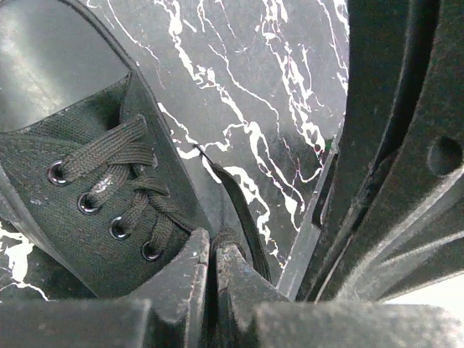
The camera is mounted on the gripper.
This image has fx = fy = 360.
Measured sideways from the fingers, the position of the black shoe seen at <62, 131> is 2.1 inches left.
